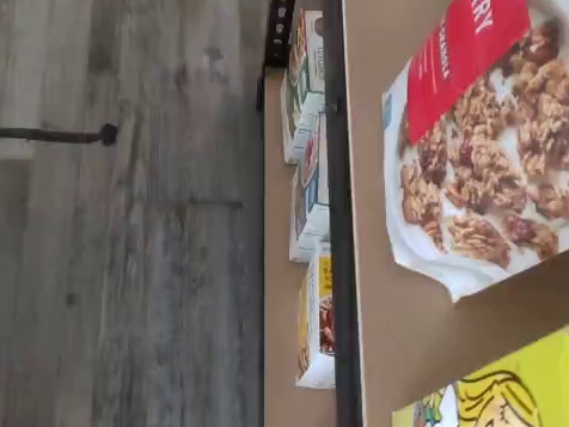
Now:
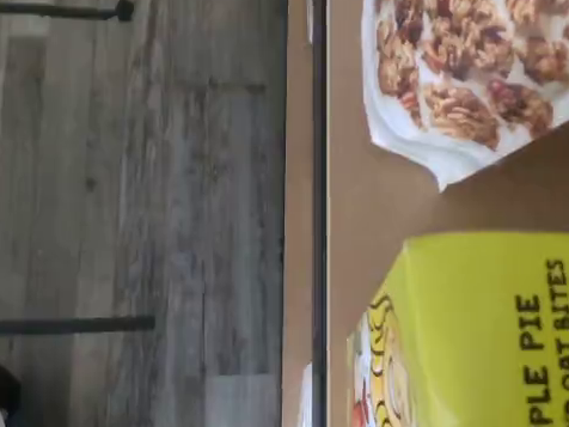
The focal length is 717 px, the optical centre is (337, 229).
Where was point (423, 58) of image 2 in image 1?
[447, 196]
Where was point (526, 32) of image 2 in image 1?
[537, 181]
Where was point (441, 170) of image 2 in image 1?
[455, 285]
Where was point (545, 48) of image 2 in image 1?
[553, 193]
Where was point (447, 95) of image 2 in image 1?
[467, 225]
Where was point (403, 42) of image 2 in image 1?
[427, 183]
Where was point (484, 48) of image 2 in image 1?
[502, 191]
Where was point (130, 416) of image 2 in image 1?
out of view
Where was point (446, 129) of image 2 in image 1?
[464, 252]
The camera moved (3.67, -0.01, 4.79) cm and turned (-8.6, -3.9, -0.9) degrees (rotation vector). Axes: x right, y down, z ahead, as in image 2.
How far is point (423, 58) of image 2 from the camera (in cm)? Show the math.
Same point in image 1: (447, 196)
Lens distortion: small
Corrected for the turn = (447, 196) rotated by (8.6, 3.9, 0.9) degrees = (502, 88)
Parallax in x = 502 − 423 = 79 px
Pixels from centre = 502 − 337 = 165 px
Depth = (focal length × move right − pixels from centre × move ahead) / parallax = (717 × 3.67 − 165 × 4.79) / 79 = (2631.39 − 790.35) / 79 = 1841.04 / 79 = 23.3 cm
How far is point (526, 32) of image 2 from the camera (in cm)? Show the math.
Same point in image 1: (537, 181)
Lens distortion: small
Corrected for the turn = (537, 181) rotated by (8.6, 3.9, 0.9) degrees = (597, 72)
Parallax in x = 597 − 526 = 71 px
Pixels from centre = 597 − 337 = 260 px
Depth = (focal length × move right − pixels from centre × move ahead) / parallax = (717 × 3.67 − 260 × 4.79) / 71 = (2631.39 − 1245.4) / 71 = 1385.99 / 71 = 19.5 cm
